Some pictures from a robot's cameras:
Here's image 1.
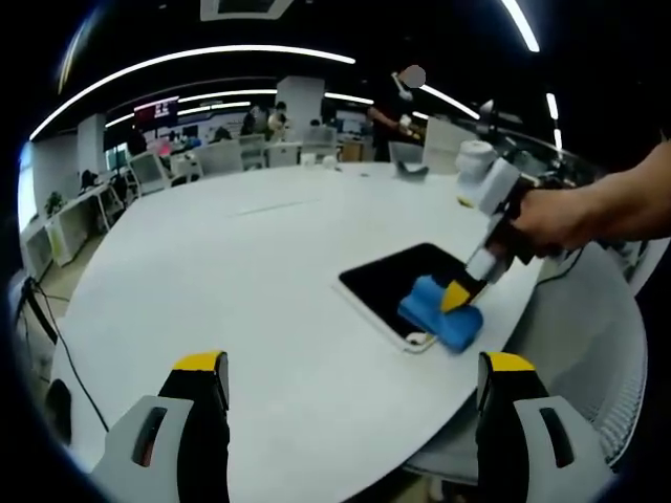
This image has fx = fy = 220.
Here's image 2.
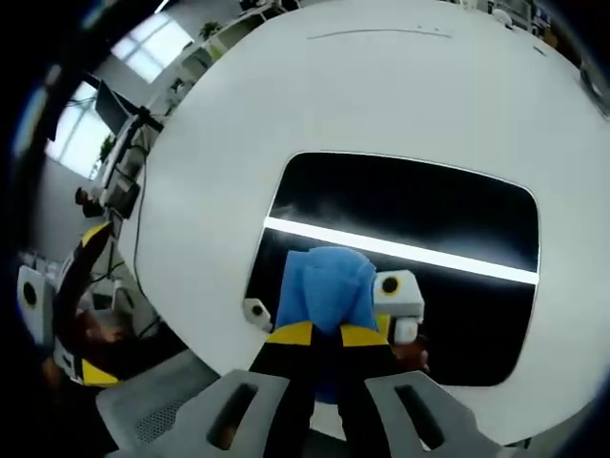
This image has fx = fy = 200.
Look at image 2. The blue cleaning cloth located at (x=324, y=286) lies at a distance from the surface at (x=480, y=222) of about 4.7 inches.
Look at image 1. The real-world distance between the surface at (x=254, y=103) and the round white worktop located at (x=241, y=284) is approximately 222.2 inches.
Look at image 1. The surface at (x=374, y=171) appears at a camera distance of 44.8 inches.
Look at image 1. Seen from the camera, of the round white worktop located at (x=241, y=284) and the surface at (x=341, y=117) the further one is the surface at (x=341, y=117).
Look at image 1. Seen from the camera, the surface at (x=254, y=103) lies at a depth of 159.3 inches.
